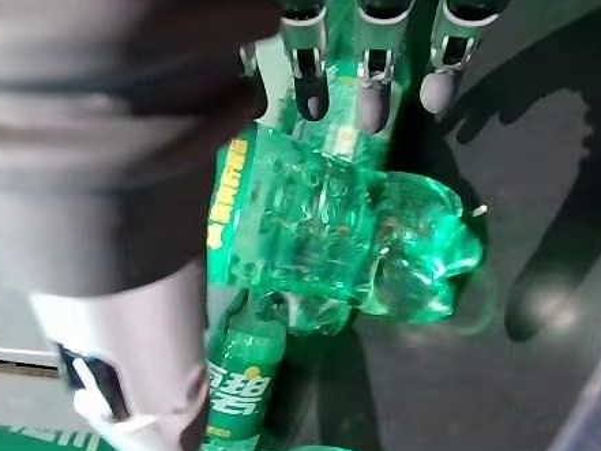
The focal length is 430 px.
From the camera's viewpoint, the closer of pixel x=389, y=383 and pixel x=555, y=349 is pixel x=555, y=349.
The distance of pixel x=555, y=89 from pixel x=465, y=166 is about 4.9 cm.
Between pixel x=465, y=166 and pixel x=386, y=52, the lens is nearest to pixel x=386, y=52.
